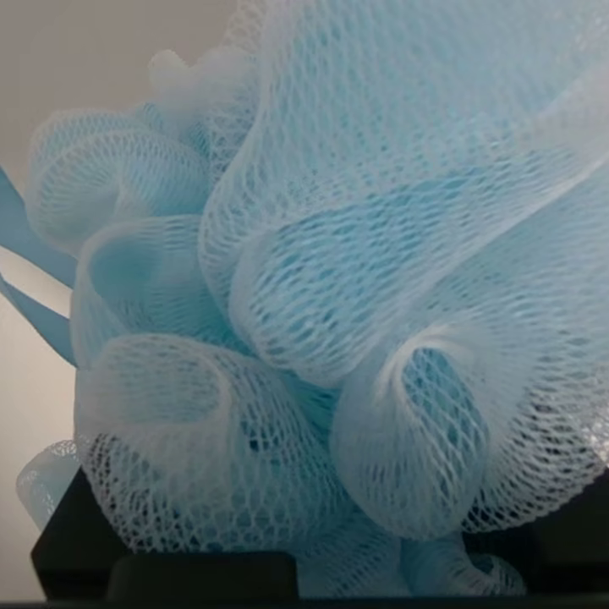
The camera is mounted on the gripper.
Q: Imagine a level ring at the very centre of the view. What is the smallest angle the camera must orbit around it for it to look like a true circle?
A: About 21°.
